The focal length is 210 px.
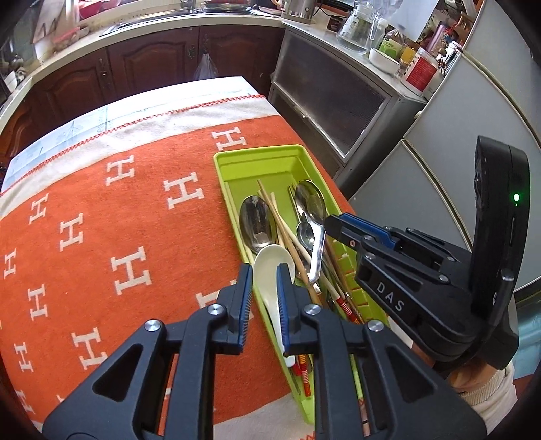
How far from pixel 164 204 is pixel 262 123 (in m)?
0.219

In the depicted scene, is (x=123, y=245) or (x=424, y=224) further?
(x=424, y=224)

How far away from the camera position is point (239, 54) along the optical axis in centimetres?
73.2

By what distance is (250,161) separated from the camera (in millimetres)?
256

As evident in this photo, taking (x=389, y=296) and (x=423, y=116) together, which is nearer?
(x=389, y=296)

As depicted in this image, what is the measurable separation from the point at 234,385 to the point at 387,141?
714 mm

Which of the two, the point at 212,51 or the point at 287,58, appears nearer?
the point at 212,51

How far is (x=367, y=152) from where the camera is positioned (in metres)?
0.612

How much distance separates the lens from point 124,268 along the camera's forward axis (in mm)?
187

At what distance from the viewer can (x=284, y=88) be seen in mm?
845

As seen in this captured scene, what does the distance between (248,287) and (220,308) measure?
0.072 ft

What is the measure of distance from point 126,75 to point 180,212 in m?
0.769

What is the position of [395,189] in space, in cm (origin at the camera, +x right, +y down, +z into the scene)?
(40.3, -7.3, 55.4)

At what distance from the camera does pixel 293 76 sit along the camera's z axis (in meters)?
0.760

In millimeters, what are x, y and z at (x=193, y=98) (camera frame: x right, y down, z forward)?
(-143, -229, 354)

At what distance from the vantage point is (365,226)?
0.159m

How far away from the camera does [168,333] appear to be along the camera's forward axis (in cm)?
6.5

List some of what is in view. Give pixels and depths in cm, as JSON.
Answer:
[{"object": "cloth", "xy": [135, 210], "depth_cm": 22.2}, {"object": "small metal spoon", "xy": [309, 237], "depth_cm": 22.4}, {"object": "lime-green tray", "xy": [256, 154], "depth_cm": 25.0}, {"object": "white ceramic spoon", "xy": [271, 264], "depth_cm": 19.1}]
